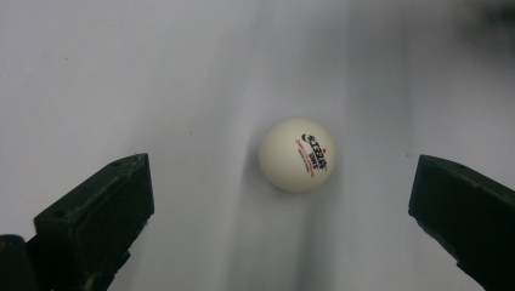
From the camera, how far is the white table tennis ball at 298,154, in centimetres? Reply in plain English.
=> The distance from the camera to the white table tennis ball at 298,154 is 11.8cm.
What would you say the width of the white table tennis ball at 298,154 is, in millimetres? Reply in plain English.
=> A gripper closing on the white table tennis ball at 298,154 needs an opening of about 36mm.
